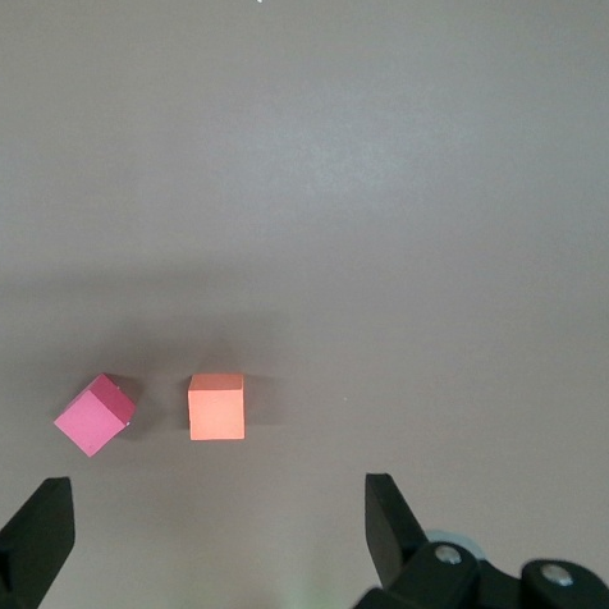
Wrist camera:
Input: Turning the photo upside down by spinning it 180 degrees, on which side would the pink block at (100,411) appear, left or right?
[A] left [B] right
Output: [B]
Input: Reading this photo left to right like a line of text, which comes first, the pink block at (100,411) or the orange cube at (216,394)?
[A] the pink block [B] the orange cube
Output: [A]
